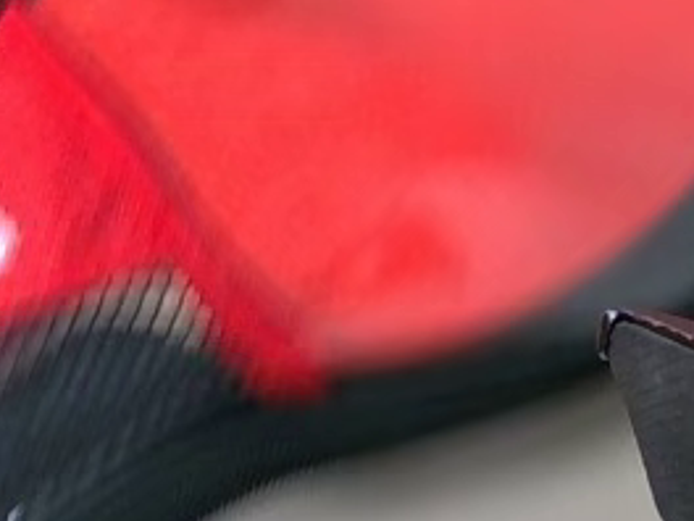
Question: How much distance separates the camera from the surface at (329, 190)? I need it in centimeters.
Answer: 20.7 cm

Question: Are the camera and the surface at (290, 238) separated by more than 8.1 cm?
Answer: yes

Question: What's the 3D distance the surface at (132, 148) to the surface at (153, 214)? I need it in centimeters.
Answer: 1.8 cm

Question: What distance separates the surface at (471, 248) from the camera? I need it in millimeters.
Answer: 199 mm

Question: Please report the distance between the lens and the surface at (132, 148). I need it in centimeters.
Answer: 21.3 cm

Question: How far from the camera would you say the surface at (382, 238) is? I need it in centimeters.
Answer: 20.1 cm

